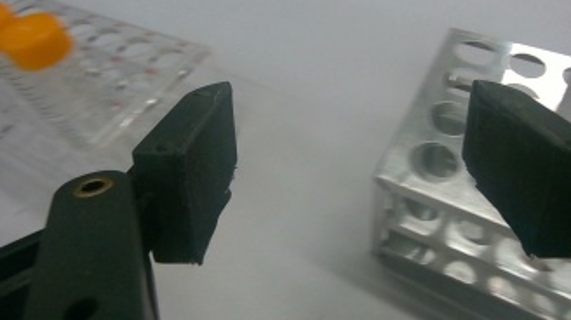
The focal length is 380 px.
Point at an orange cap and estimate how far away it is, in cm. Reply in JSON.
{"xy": [35, 42], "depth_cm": 13.0}
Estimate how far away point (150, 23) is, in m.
0.35
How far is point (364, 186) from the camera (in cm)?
22.1
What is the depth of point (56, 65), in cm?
13.7
